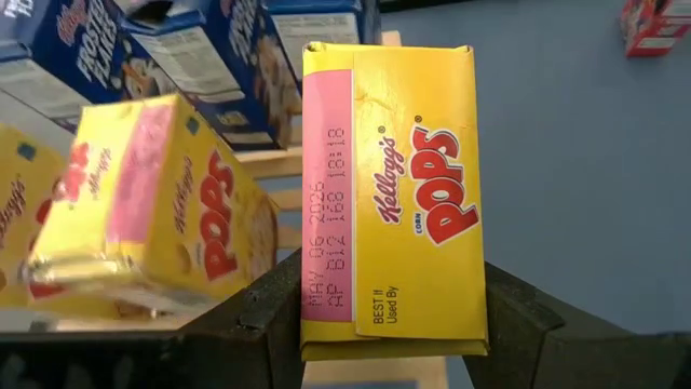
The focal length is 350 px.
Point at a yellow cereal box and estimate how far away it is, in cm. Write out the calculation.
Location: (385, 200)
Opposite edges: (390, 47), (395, 355)
Apparent size = sqrt((395 - 390)^2 + (355 - 47)^2) = 308 px
Actual size ≈ 6.5 cm
Distance = focal length * actual size / apparent size = 350 * 6.5 / 308 = 7.4 cm
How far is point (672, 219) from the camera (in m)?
0.359
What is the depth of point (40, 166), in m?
0.161
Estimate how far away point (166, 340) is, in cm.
3.5
